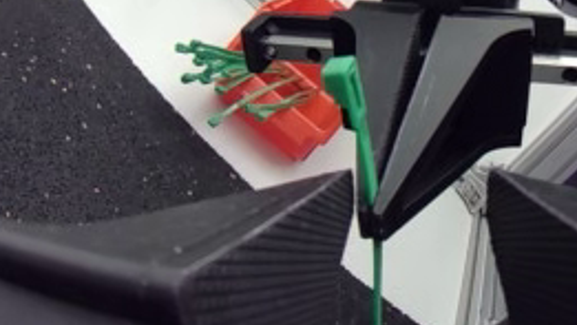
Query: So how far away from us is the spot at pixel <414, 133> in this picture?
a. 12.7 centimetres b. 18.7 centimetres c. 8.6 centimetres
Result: a
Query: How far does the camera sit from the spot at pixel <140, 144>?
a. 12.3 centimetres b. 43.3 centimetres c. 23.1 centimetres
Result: b
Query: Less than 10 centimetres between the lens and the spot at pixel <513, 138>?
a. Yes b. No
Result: b
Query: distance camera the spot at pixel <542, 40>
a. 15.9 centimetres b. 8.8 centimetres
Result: a
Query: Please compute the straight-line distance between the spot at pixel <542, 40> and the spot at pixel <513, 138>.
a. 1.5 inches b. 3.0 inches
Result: a
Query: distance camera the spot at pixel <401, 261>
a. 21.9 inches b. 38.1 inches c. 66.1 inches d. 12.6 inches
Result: a
